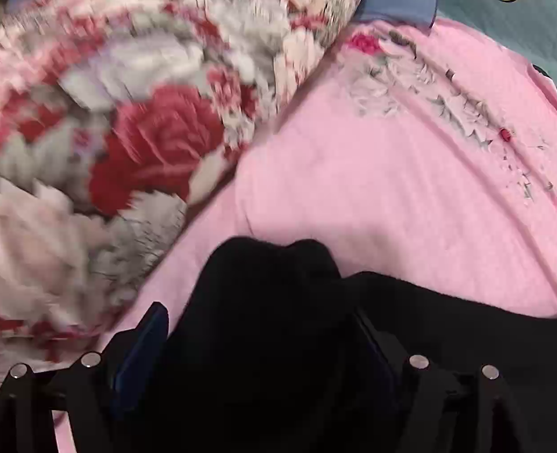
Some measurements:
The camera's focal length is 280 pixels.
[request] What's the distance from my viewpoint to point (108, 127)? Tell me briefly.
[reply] Depth: 9.9 cm.
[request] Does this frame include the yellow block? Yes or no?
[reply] no
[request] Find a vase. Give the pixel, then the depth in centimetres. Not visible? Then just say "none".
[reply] none
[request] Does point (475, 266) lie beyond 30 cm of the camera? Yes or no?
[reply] no
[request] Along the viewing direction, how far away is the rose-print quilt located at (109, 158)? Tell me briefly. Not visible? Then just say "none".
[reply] That's 10.2 cm.
